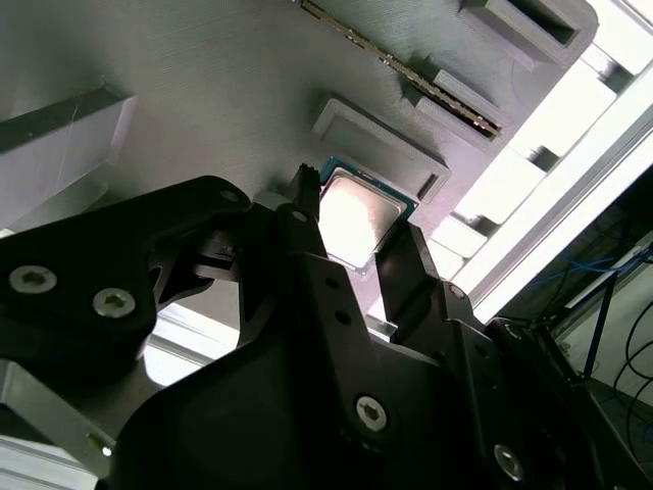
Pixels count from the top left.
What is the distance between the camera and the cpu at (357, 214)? Around 15.2cm.
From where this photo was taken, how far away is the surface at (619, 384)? Around 127.6cm.
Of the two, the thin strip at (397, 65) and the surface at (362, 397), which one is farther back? The thin strip at (397, 65).
